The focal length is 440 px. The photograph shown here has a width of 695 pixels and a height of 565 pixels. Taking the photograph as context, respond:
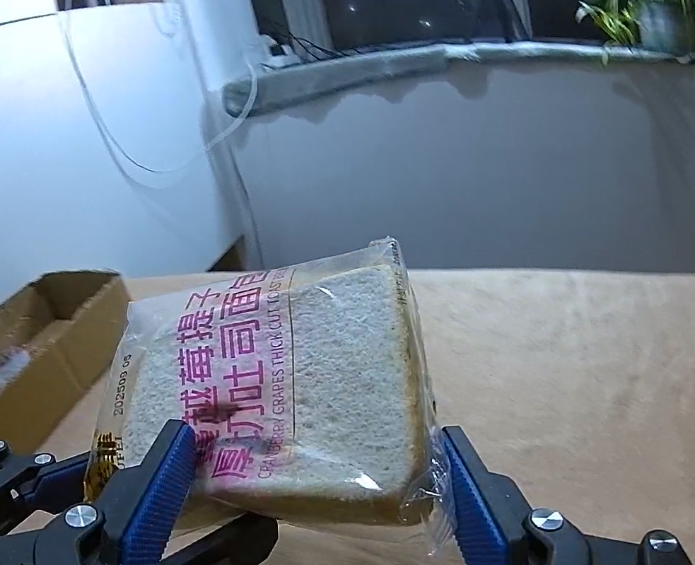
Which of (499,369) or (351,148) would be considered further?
(351,148)

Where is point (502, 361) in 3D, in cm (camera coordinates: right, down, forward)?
(10.7, 5.2, 28.3)

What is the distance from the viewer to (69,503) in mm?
115

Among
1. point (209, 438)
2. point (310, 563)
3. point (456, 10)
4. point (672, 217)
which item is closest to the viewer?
point (209, 438)

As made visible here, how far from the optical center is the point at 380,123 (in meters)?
0.74

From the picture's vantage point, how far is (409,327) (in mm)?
122

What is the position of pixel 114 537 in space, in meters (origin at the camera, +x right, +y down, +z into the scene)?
(-0.043, 0.047, 0.062)

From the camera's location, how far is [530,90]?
63.8cm

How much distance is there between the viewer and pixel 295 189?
84.3cm

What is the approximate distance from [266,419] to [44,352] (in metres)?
0.27

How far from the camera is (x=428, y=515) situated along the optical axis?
0.310 feet

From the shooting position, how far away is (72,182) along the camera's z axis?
1.612 feet

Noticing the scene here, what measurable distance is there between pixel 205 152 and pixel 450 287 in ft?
2.01

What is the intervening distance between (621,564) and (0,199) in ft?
1.90

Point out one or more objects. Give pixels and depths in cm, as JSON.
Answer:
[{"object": "toast bag", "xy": [277, 388], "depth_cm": 11.5}]

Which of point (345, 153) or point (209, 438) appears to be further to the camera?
point (345, 153)

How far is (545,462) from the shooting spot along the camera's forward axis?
0.21m

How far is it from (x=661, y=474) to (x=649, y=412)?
0.05m
